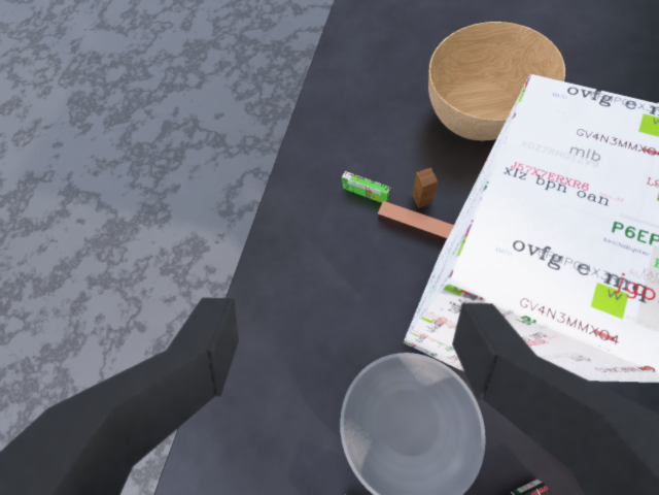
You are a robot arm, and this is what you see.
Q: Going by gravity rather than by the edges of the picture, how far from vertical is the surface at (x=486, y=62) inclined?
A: 29°
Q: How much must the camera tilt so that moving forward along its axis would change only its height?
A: 21°
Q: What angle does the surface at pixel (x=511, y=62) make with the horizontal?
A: 65°
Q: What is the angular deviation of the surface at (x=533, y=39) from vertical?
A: 4°
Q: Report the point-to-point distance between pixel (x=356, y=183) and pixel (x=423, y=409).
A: 9.7 in
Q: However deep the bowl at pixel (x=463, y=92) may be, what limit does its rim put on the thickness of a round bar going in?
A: 5.4 in
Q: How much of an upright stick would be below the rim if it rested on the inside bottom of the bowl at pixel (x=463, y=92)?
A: 2.5 in
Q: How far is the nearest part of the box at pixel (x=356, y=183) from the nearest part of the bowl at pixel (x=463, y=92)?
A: 3.9 in
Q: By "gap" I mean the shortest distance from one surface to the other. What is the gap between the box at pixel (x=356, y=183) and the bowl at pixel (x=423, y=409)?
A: 6.8 in
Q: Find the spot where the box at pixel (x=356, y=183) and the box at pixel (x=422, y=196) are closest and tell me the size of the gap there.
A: 1.0 in
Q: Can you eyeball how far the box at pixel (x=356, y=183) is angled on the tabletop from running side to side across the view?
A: 26°
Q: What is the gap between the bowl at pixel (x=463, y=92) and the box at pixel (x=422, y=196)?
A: 2.4 in
